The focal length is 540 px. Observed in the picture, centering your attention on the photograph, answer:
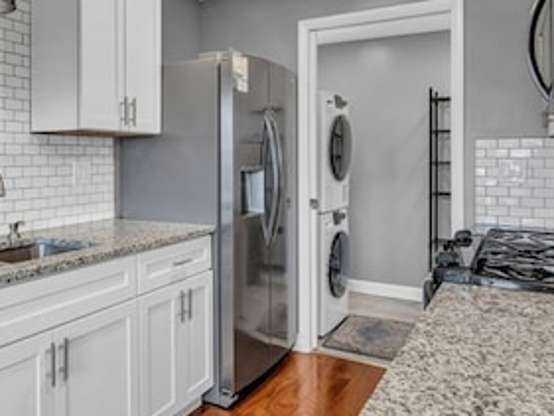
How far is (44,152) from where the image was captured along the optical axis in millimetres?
2524

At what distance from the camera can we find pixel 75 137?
8.92 feet

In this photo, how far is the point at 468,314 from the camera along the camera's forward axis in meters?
1.48

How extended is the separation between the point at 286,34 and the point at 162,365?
228cm

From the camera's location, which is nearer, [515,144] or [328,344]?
[515,144]

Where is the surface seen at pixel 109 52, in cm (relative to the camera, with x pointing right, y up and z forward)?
(-80, 74, 244)

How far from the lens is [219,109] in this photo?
108 inches

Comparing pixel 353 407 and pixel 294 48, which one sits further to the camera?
pixel 294 48

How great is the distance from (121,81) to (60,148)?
481mm

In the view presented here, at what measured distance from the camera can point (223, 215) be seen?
2.79 metres

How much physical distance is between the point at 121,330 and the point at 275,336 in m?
1.33

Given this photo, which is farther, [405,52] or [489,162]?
[405,52]

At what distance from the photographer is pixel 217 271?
9.33 feet

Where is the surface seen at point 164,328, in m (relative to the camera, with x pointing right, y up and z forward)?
(-0.52, -0.53, 2.45)

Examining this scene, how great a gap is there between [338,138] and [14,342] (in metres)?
2.80

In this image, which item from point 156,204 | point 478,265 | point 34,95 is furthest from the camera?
point 156,204

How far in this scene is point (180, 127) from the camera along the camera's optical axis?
283cm

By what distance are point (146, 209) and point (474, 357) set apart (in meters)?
2.09

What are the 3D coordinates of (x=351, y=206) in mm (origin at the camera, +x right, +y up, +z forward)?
(611, 41, 5083)

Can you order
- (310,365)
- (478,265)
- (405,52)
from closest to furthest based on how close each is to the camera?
(478,265) → (310,365) → (405,52)

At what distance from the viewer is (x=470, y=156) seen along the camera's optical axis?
3.26m

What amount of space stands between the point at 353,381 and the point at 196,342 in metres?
1.06

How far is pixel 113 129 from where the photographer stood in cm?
250
